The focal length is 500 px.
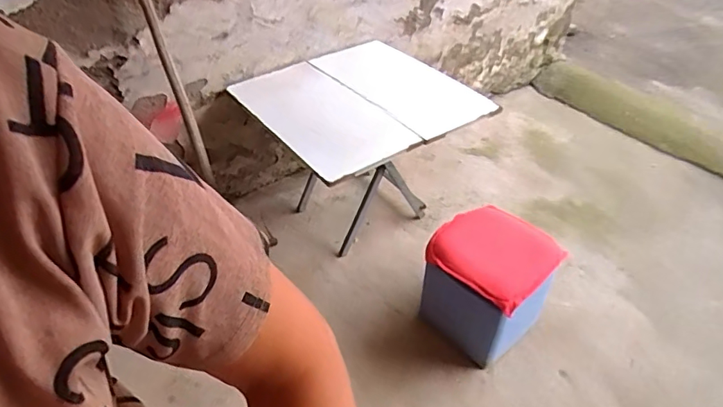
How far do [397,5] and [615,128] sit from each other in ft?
3.982

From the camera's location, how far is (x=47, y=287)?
189 mm

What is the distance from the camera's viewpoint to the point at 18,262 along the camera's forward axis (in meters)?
0.182

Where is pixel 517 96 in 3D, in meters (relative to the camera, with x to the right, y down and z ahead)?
(0.827, -0.565, 2.630)

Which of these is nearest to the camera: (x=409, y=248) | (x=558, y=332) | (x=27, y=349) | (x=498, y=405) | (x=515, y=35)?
(x=27, y=349)

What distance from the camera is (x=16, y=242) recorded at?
0.180 meters

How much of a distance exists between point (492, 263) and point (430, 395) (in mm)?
442

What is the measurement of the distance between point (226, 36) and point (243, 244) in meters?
1.557

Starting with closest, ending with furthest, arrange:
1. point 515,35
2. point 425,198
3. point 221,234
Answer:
point 221,234, point 425,198, point 515,35

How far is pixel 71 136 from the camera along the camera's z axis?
0.188m

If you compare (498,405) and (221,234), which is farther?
(498,405)

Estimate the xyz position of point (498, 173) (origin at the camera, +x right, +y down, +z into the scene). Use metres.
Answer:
(0.618, -0.135, 2.242)

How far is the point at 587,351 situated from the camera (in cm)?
153.3

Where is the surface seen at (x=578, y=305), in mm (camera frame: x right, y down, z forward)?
(717, 336, 1642)

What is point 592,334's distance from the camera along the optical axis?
5.165 feet

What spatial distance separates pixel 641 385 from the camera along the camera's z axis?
4.793ft

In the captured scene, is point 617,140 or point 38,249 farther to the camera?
point 617,140

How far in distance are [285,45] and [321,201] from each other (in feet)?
2.063

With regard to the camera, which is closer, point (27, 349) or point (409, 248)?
point (27, 349)

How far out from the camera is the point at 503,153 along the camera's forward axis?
2.331 metres

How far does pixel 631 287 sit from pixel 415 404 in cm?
86.8

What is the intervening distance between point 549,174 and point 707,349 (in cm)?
91.5

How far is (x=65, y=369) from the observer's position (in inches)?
7.27
